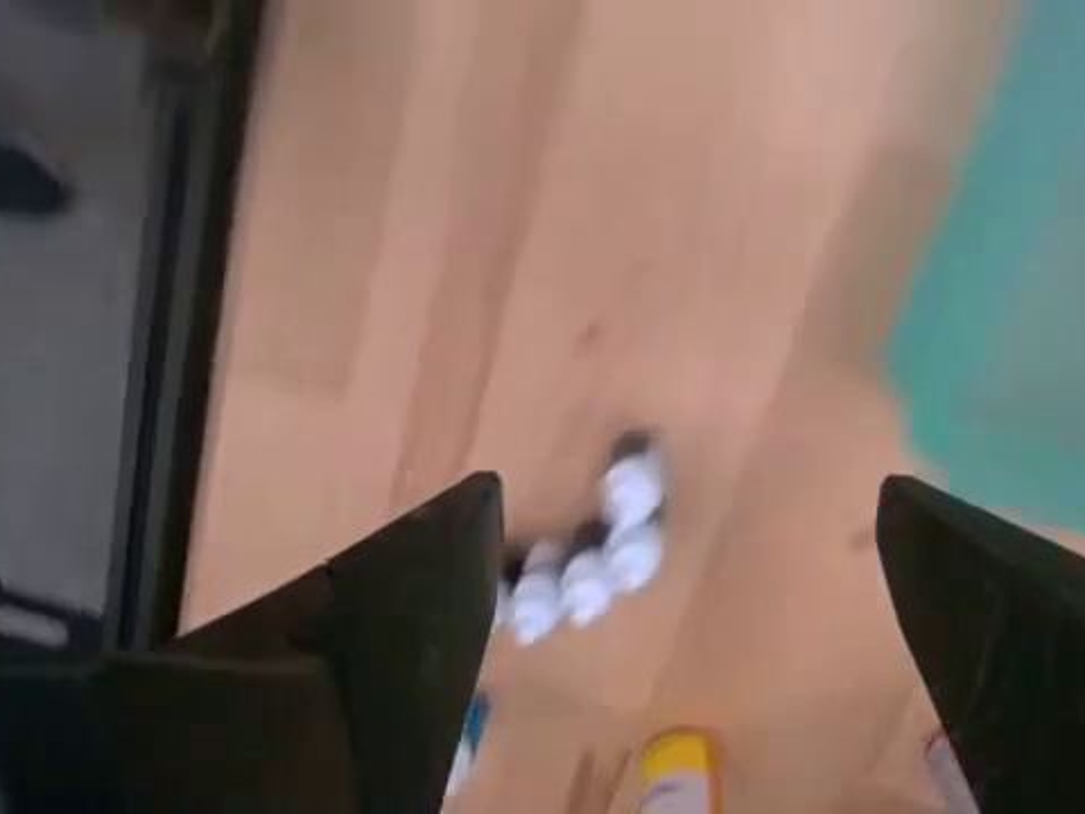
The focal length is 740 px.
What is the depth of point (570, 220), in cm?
23.4
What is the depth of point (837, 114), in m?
0.220
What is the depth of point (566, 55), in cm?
21.9
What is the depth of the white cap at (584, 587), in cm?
24.2
